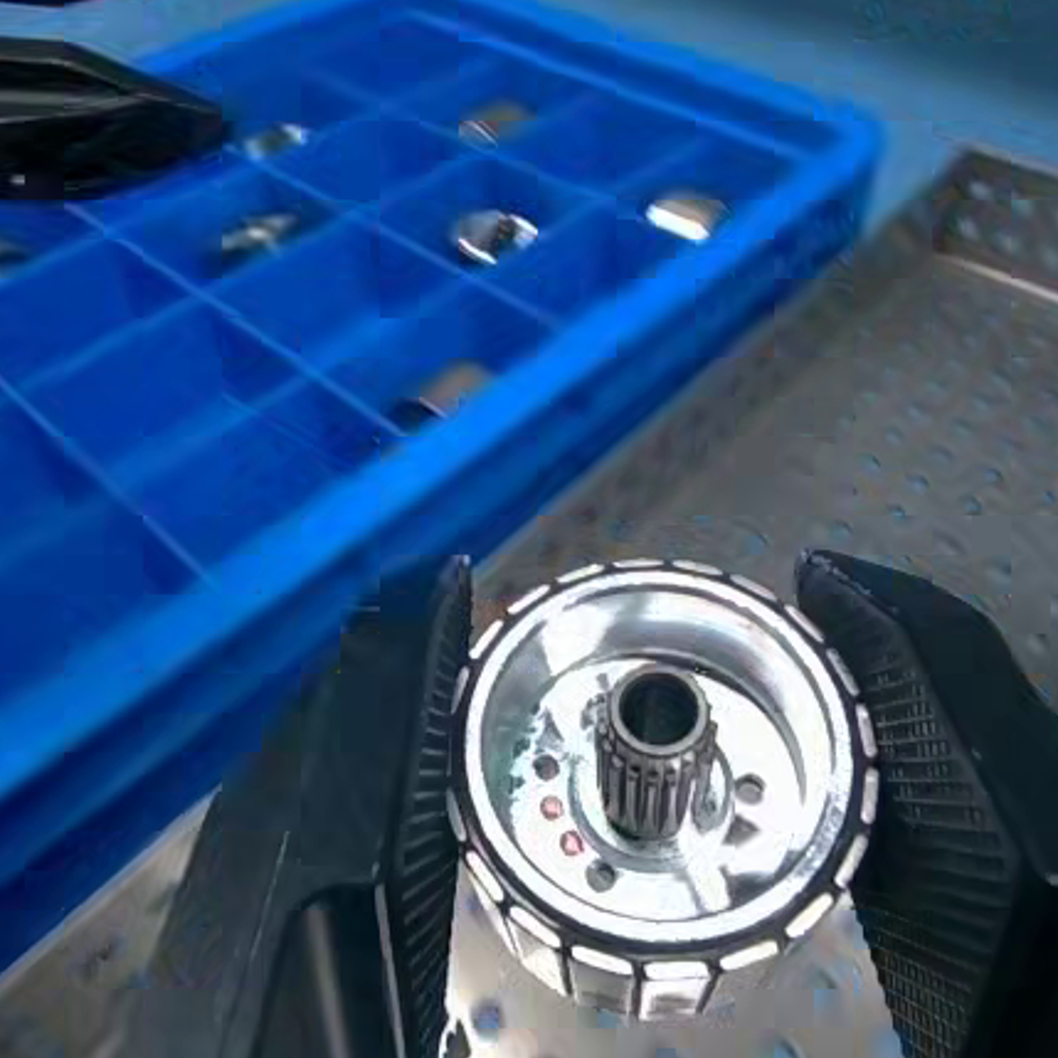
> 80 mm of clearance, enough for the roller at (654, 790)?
yes
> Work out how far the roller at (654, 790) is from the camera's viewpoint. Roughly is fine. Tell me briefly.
The range from the camera to the roller at (654, 790) is 8 cm.
